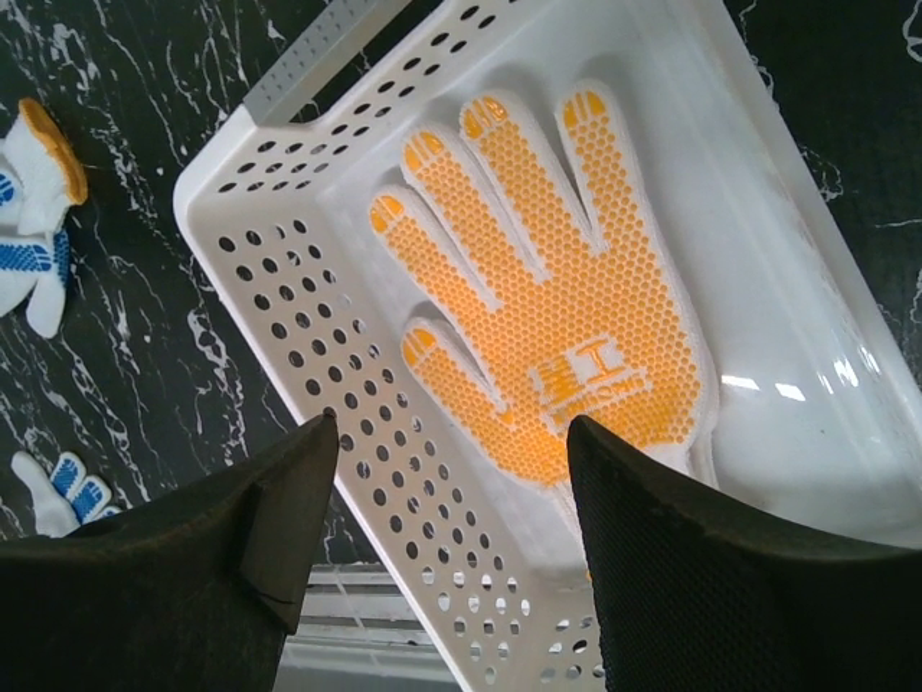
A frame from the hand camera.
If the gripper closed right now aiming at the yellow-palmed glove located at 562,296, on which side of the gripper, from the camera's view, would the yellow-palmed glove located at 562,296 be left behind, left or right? right
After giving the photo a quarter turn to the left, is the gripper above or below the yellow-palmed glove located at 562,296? below
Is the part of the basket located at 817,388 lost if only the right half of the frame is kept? no
